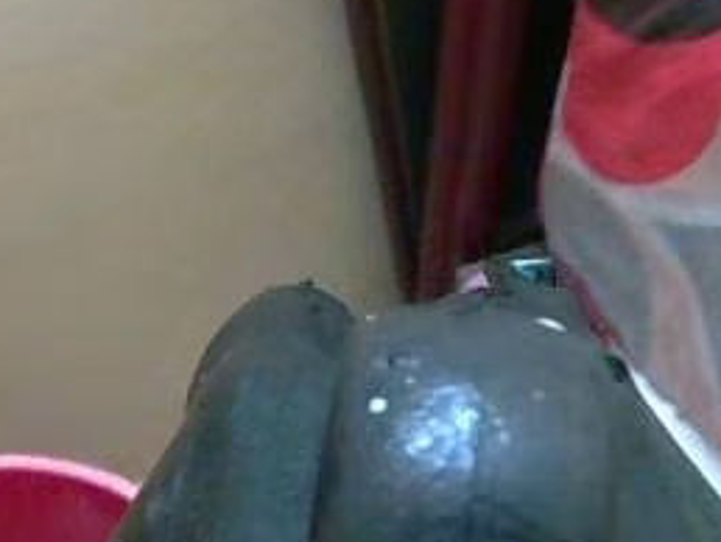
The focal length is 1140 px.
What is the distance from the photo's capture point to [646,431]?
74 millimetres

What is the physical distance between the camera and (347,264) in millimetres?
850

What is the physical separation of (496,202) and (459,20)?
12.2cm

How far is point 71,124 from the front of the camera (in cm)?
67.3

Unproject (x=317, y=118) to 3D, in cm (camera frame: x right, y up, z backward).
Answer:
(-2.8, 10.1, -75.5)

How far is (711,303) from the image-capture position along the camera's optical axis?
54.5 centimetres

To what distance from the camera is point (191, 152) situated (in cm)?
72.3

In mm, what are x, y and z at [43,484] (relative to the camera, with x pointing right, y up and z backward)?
(-185, -125, -664)

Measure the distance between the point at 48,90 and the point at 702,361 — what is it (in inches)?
15.21

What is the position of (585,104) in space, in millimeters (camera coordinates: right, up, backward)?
(116, 86, -594)

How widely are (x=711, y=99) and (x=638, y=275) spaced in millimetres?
110

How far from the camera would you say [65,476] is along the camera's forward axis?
2.162 ft

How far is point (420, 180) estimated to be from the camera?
75.5 centimetres

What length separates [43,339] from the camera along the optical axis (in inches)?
29.81

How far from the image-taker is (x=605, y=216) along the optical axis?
60.2 cm
